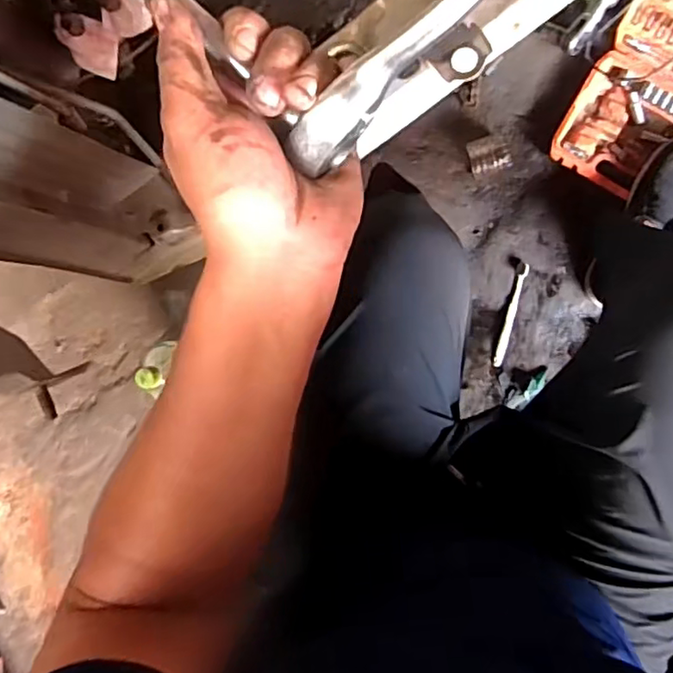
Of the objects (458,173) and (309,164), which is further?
(458,173)

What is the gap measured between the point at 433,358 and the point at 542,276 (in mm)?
518

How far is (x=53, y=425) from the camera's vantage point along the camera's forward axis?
1237 millimetres

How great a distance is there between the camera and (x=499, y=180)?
3.184ft

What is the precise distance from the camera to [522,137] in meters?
0.954

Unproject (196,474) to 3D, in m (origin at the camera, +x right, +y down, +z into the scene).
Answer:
(-0.073, 0.074, 0.347)

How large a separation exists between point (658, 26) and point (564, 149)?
23.9cm

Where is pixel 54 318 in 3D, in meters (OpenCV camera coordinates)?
(-0.504, -0.037, 1.200)

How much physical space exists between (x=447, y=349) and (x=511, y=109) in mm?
600

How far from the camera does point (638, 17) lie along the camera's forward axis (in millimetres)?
869

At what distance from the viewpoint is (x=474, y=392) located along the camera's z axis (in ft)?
3.358

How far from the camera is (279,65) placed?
280 mm

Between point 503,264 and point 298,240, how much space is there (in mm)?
759

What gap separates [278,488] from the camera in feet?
1.279

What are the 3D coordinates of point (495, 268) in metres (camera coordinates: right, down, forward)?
(0.275, -0.117, 0.985)

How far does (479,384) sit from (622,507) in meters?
0.553

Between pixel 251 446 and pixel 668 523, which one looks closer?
pixel 251 446

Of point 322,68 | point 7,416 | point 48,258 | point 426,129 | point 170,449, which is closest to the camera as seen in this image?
point 322,68

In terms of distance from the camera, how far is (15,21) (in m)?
0.507

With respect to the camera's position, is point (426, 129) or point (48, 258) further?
point (426, 129)

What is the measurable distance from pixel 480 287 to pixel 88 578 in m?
0.773

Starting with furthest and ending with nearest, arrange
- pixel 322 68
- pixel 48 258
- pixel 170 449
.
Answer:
pixel 48 258 > pixel 170 449 > pixel 322 68

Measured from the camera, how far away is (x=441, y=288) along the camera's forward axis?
529 mm
